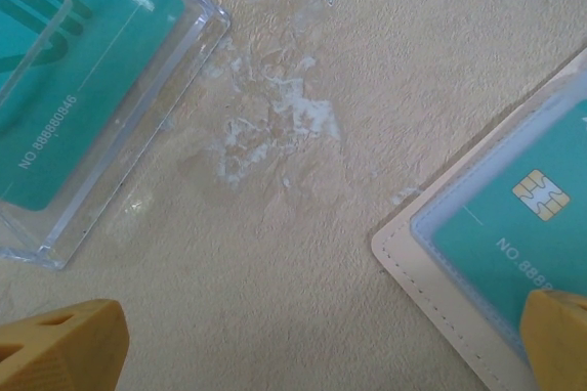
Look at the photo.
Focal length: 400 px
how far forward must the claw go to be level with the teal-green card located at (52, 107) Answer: 5 centimeters.
